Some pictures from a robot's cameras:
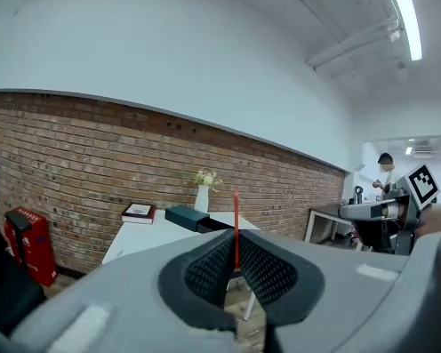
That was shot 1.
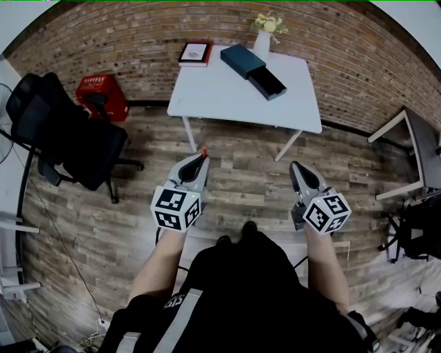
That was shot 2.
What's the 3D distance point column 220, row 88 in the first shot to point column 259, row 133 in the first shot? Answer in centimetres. Around 48.4cm.
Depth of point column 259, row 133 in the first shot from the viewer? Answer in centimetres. 106.0cm.
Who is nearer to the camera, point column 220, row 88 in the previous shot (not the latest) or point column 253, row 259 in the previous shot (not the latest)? Point column 253, row 259 in the previous shot (not the latest) is nearer.
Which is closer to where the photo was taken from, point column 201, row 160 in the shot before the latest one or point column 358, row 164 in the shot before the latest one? The nearer one is point column 201, row 160 in the shot before the latest one.
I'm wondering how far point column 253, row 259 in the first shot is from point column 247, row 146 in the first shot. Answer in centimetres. About 118.1cm.
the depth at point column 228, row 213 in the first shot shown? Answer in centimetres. Somewhere near 116.4cm.
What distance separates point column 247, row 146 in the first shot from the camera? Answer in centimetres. The depth is 119.2cm.
